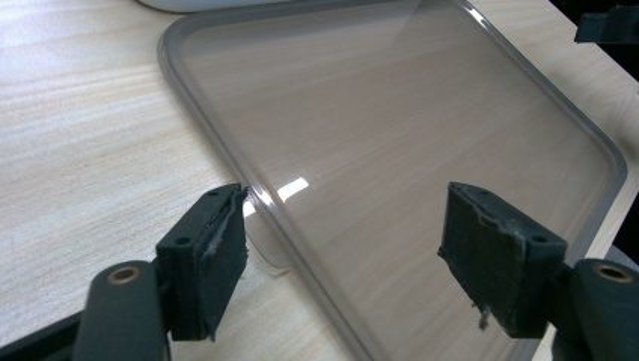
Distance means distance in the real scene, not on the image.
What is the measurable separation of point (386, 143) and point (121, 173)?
0.447 ft

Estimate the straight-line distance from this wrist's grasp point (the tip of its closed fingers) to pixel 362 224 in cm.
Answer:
5.0

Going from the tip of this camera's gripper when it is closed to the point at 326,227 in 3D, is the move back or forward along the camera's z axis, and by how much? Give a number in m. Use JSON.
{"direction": "forward", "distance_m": 0.038}

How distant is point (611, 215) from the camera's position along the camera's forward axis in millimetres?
242

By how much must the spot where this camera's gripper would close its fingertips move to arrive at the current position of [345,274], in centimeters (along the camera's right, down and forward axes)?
(0.2, 3.4, 3.1)

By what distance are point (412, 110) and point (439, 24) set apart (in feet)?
0.424

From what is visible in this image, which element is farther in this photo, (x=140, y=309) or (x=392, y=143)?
(x=392, y=143)

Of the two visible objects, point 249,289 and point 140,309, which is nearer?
point 140,309

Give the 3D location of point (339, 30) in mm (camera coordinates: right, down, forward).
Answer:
(14, -107, 232)

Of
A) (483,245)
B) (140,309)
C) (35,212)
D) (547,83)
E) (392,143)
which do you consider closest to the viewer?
(140,309)

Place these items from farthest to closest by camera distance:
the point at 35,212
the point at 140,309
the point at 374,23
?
1. the point at 374,23
2. the point at 35,212
3. the point at 140,309

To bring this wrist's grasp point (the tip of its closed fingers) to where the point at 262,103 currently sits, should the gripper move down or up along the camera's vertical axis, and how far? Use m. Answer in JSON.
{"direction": "up", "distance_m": 0.049}

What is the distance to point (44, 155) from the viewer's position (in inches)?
4.86

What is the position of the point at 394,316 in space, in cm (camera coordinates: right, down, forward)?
(3.2, 5.9, 14.3)

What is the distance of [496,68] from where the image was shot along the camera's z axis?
0.960 ft

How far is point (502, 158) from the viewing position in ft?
0.751

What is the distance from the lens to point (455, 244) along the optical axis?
92 mm

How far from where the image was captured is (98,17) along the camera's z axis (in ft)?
0.536

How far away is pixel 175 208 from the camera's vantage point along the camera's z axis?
0.131m

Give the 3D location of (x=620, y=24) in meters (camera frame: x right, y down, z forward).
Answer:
(0.231, -0.120, 0.251)

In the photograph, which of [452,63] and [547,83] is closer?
[452,63]

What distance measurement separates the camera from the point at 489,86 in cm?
27.1

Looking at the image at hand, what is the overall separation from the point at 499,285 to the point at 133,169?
0.441 ft

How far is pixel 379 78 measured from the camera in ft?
0.727

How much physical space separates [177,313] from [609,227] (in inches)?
11.44

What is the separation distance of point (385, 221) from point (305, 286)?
0.179ft

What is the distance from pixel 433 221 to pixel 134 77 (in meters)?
0.167
